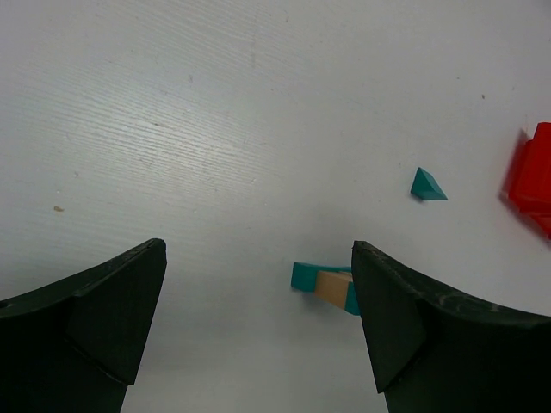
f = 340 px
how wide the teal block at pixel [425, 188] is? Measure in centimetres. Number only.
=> 2.6
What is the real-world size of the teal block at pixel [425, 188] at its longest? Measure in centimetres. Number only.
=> 4.3
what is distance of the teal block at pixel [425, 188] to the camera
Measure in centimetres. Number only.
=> 39.6
